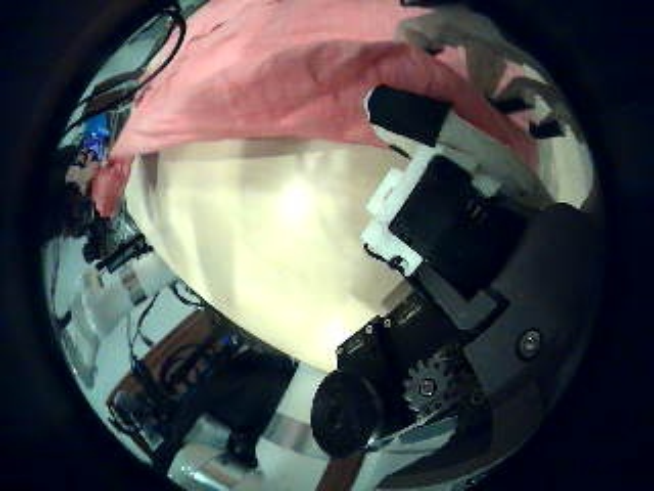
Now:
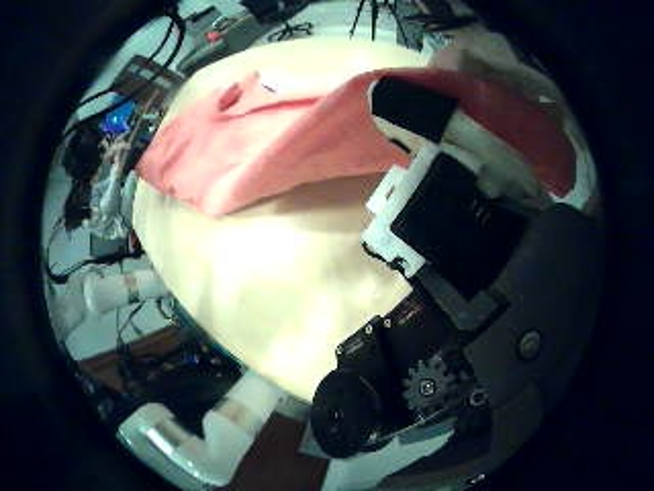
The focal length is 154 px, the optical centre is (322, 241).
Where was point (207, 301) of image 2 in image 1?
[215, 277]
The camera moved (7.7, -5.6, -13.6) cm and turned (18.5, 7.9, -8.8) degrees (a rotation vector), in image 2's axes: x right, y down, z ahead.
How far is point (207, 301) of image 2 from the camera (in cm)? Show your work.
Same point in image 1: (215, 277)
Lens distortion: too large to triangulate
Depth ≈ 26.2 cm
